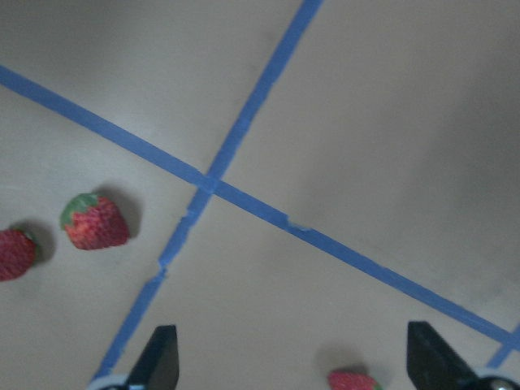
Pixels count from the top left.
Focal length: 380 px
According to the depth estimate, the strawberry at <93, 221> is 20.6 cm from the camera.
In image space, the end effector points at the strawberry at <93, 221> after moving up.
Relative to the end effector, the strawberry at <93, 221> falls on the left.
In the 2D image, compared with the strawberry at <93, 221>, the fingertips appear lower.
